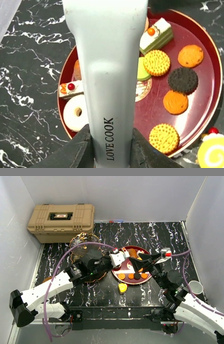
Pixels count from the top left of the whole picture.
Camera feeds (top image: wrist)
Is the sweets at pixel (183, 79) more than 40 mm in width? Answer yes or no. yes
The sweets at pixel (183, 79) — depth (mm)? 388 mm
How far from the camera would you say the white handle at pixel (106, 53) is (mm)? 74 mm
